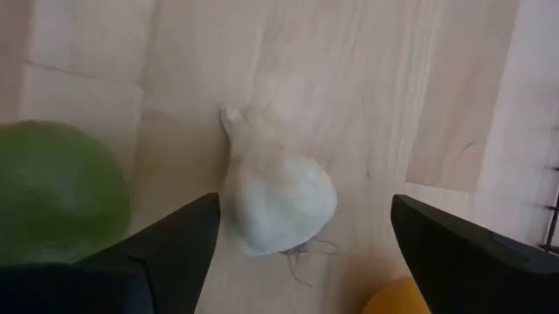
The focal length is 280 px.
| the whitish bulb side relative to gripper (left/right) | left |
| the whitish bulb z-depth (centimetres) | 10 |
